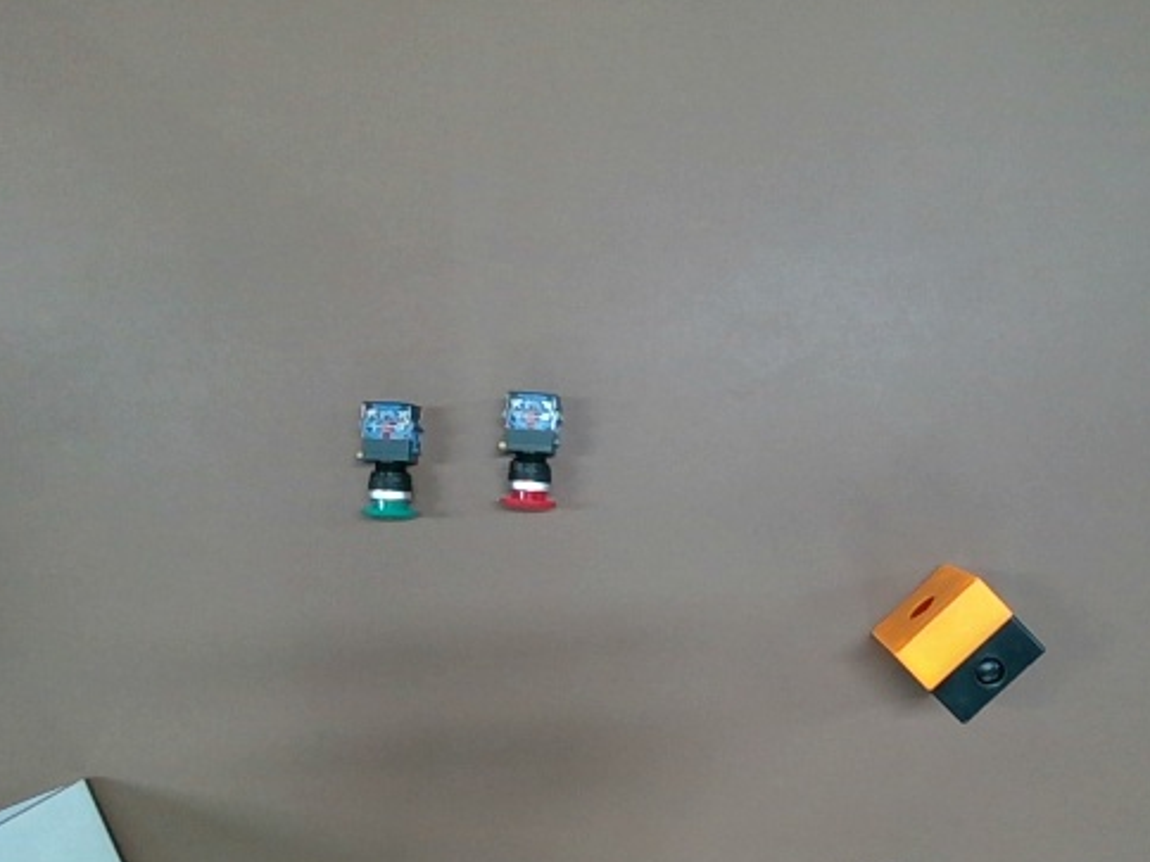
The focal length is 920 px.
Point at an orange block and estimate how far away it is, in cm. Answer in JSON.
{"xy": [944, 620], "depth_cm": 58.0}
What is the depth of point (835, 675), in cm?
65.9
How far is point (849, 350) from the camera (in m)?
0.63
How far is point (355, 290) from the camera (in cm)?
63.6
